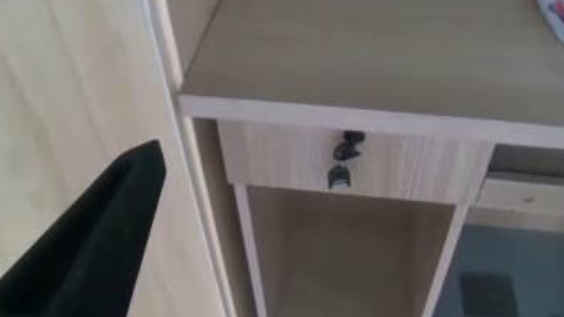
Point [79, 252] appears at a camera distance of 9.6 centimetres.
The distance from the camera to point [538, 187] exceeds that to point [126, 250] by 44.6 centimetres.
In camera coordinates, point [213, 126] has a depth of 61.3 centimetres.
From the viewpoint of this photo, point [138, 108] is 53.2 centimetres away.
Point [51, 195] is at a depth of 64.5 centimetres.
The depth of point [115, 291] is 10.4 centimetres.
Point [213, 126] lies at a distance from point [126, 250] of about 50.9 centimetres.
